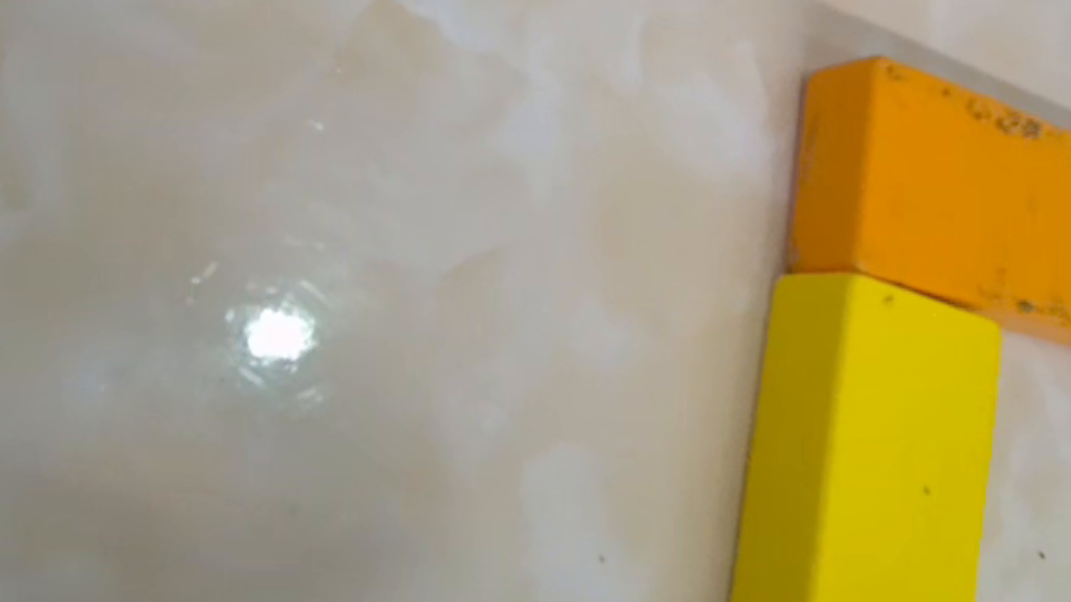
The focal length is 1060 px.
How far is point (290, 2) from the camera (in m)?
0.118
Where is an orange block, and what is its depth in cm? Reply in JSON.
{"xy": [958, 199], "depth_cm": 14.6}
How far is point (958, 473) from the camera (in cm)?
14.2
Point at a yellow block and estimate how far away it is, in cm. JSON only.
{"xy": [873, 408], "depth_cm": 13.6}
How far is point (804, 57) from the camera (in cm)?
15.3
